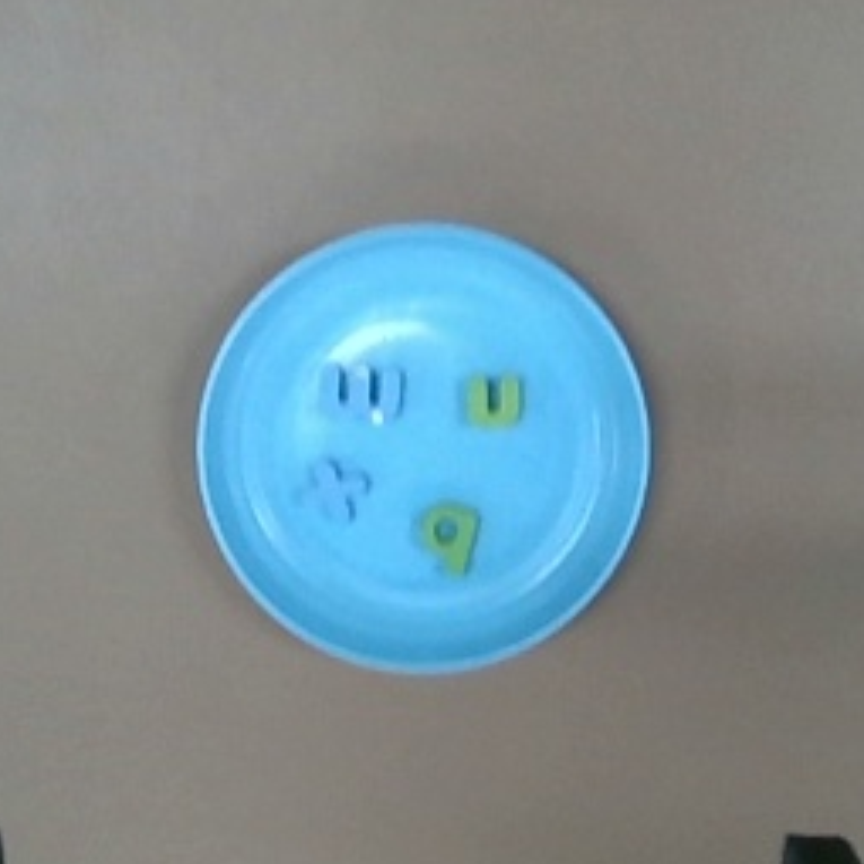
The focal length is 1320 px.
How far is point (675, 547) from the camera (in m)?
0.615
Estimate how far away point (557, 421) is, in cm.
60.1
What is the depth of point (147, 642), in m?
0.614
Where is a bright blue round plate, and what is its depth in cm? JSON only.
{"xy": [421, 408], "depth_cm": 59.9}
